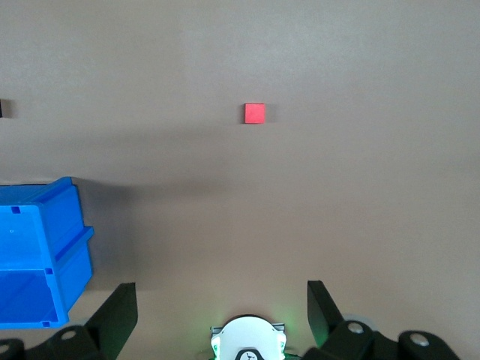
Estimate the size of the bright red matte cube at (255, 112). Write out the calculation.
True size ≈ 3.5 cm
Edges: (255, 103), (255, 123)
Size in the image = 123 − 103 = 20 px
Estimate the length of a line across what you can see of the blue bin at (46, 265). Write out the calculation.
True size ≈ 26.0 cm
Edges: (46, 185), (46, 327)
Size in the image = 327 − 185 = 142 px
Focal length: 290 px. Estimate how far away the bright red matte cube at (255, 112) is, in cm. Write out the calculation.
Depth = focal length × true size / size in the image = 290 × 3.5 / 20 = 50.8 cm
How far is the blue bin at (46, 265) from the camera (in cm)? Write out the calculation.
Depth = focal length × true size / size in the image = 290 × 26.0 / 142 = 53.1 cm
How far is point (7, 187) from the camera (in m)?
0.588
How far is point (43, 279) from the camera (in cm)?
62.9
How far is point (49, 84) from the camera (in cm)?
54.1
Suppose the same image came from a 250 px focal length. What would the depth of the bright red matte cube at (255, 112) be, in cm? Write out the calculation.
Depth = focal length × true size / size in the image = 250 × 3.5 / 20 = 43.8 cm
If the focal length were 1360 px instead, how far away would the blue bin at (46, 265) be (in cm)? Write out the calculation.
Depth = focal length × true size / size in the image = 1360 × 26.0 / 142 = 249.0 cm
